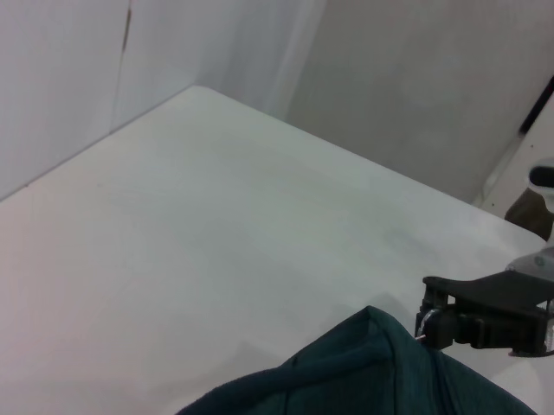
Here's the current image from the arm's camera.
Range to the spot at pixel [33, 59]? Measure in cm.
43.2cm
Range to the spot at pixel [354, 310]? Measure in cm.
52.5cm
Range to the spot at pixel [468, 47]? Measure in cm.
159.7cm
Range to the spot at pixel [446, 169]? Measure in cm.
181.7cm
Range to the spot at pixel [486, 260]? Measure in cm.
68.7cm
